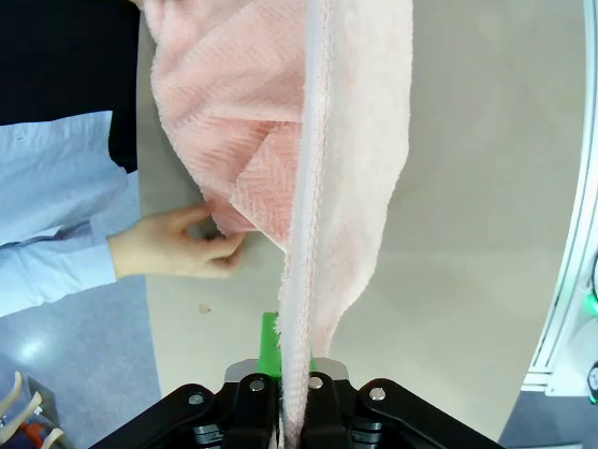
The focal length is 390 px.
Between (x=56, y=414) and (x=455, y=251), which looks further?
(x=56, y=414)

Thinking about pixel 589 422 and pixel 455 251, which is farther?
pixel 589 422

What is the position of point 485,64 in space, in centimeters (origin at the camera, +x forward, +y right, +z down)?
(39.5, 22.0, -18.7)

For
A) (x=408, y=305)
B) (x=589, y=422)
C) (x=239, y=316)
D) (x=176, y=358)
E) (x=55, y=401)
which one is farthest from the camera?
(x=55, y=401)

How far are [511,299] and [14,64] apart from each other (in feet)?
2.163

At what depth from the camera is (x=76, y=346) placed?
190.3cm

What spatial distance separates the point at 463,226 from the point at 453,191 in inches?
1.78

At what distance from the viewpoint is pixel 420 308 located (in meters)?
0.491

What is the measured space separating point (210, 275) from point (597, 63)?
2.255 feet

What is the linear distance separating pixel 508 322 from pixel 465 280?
9.5 cm

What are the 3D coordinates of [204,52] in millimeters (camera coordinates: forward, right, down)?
(435, -114, -211)

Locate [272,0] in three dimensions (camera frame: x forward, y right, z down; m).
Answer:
(0.417, -0.031, -0.271)

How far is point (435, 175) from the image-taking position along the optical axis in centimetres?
44.3

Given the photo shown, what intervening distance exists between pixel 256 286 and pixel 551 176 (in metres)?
0.417

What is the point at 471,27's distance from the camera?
0.386 m

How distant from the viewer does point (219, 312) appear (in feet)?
1.820

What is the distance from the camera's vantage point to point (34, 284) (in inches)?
14.71

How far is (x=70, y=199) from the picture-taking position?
0.415 meters

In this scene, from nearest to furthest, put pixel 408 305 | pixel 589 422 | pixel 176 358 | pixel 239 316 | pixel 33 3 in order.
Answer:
pixel 33 3 → pixel 408 305 → pixel 239 316 → pixel 176 358 → pixel 589 422

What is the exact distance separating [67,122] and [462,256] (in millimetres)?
517

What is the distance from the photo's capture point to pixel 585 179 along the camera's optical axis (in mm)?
527

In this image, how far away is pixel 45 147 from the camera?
383 mm

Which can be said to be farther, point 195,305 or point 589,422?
point 589,422
